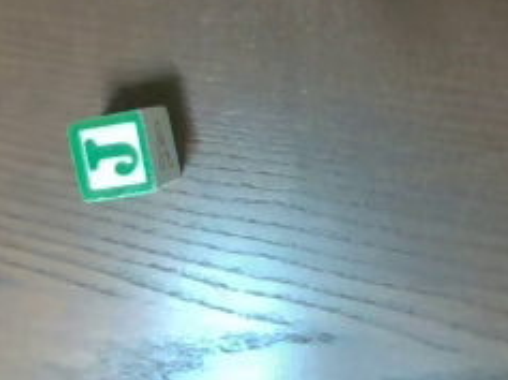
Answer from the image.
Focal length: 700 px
the green block, width
A: 38mm
B: 21mm

A: 38mm

Guess how far the green block is from the lens.
A: 53mm
B: 247mm
C: 115mm
D: 25mm

B: 247mm

